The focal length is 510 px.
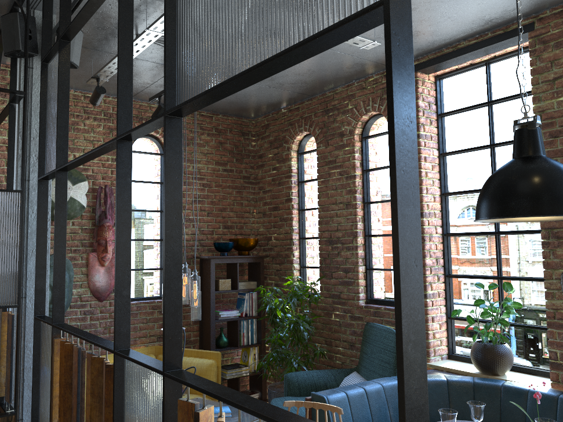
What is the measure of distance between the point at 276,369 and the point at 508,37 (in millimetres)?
3347

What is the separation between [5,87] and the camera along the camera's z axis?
4106 millimetres

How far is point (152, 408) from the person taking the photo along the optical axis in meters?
1.38

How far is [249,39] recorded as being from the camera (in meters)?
1.08

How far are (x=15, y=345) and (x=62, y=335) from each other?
96 centimetres

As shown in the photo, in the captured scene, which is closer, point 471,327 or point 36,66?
point 36,66

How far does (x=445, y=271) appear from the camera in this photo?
4401 millimetres

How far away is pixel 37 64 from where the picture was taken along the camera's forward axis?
3.20 meters

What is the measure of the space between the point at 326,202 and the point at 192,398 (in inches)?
87.9

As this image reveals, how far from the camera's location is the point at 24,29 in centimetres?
302

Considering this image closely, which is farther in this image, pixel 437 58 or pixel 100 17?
pixel 437 58

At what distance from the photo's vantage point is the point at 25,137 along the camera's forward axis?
2885 millimetres

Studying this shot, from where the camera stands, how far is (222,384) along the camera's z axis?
18.6 ft

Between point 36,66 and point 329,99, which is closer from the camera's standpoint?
point 36,66

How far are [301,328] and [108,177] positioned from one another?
2388 millimetres

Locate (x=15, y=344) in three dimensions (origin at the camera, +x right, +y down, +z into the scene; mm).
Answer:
(-1626, 817, 3014)

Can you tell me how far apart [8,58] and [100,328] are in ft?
8.51

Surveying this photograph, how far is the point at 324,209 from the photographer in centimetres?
518

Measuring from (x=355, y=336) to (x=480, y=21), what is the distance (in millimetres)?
2830

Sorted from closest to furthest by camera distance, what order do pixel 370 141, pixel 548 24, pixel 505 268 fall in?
pixel 548 24 → pixel 505 268 → pixel 370 141

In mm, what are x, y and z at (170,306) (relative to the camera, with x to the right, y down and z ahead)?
(-281, 244, 1284)

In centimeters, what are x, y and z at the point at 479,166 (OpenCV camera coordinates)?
(158, -36, 424)

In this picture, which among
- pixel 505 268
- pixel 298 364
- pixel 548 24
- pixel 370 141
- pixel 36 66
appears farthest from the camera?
pixel 370 141
